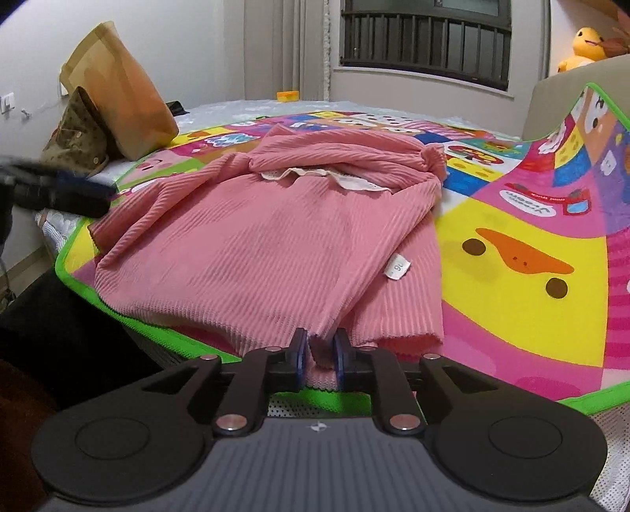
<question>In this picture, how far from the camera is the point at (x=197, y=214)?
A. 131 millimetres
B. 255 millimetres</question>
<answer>B</answer>
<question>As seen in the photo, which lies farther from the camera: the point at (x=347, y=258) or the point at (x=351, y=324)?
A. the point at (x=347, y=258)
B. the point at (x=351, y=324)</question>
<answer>A</answer>
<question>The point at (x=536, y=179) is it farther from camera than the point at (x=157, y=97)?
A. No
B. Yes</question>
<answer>A</answer>
